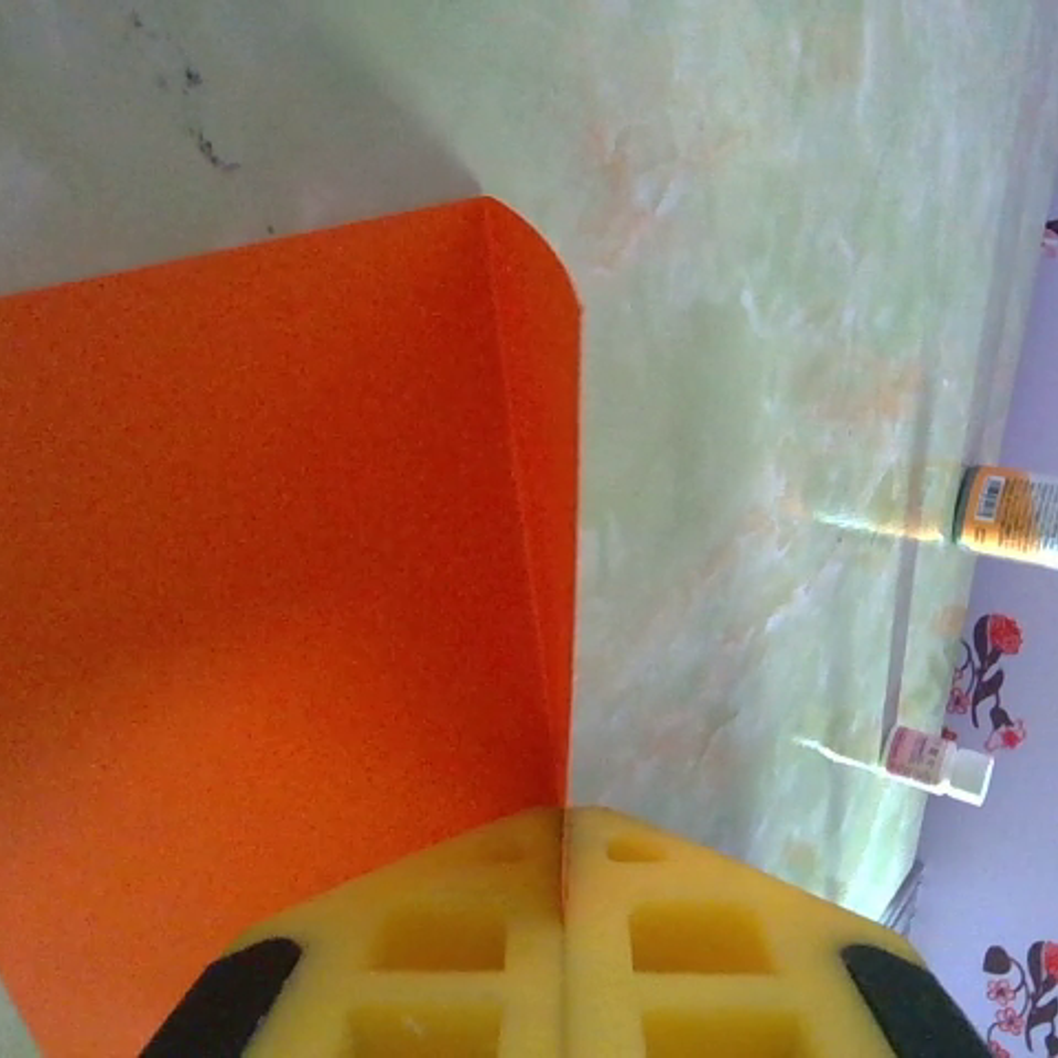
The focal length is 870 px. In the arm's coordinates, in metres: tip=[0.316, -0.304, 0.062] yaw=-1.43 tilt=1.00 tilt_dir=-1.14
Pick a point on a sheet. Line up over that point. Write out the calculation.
Sheet: at (225, 618)
Spot straight below the gripper: (294, 691)
Error right in the picture ~ -0.009 m
Error up in the picture ~ 0.013 m
Picture right, in the arm's axes = (cos(yaw), sin(yaw)) = (cos(-1.43), sin(-1.43)) = (0.140, -0.990)
Picture up, in the arm's axes = (-sin(yaw), cos(yaw)) = (0.990, 0.140)
Move = error right * picture right + error up * picture up = -0.009 * (0.140, -0.990) + 0.013 * (0.990, 0.140) = (0.012, 0.011) m
New position = tip + move = (0.316, -0.304) + (0.012, 0.011) = (0.328, -0.293) m
Distance to move = sqrt(0.012**2 + 0.011**2) = 0.016 m
Lined up before the move (within 0.02 m)? 0.016 < 0.02, so yes
